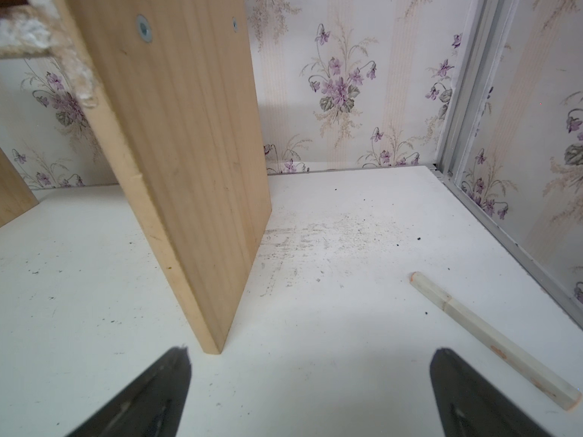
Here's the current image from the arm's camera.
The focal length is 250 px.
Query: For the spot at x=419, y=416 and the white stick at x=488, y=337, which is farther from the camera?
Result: I think the white stick at x=488, y=337.
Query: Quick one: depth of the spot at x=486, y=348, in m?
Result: The spot at x=486, y=348 sits about 0.200 m away.
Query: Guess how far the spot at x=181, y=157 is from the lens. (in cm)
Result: That's 15.6 cm.
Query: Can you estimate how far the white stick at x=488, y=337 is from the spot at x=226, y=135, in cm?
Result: The distance is about 26.7 cm.
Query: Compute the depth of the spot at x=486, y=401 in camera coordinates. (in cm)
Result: 6.7 cm.
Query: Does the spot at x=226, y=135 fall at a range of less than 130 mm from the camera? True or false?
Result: False.
